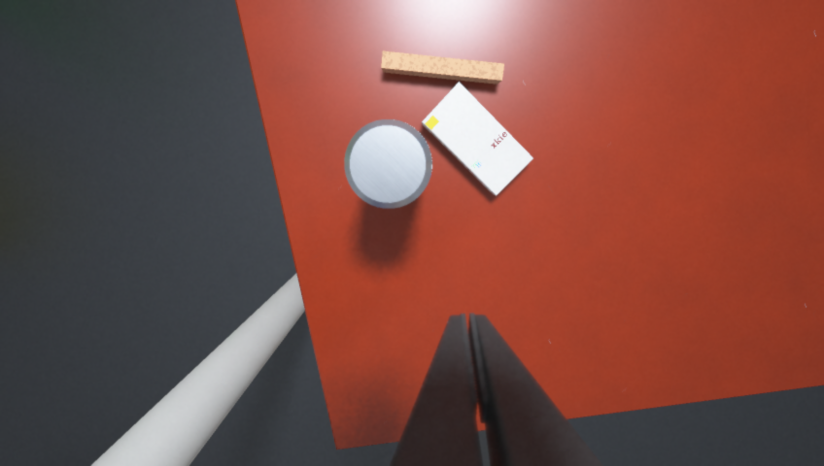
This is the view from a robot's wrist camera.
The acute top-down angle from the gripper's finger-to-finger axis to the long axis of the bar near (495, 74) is 7 deg.
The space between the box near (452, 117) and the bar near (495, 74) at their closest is 0.005 meters.
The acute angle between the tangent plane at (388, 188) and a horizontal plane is 0 deg.
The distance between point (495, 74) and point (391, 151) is 0.158 meters.
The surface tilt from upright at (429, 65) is 90 deg.
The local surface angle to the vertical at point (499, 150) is 90 deg.
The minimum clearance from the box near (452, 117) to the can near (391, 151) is 0.014 meters.
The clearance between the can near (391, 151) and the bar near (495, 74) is 0.052 meters.
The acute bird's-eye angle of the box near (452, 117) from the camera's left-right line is 44 deg.
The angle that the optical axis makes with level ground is 79 deg.
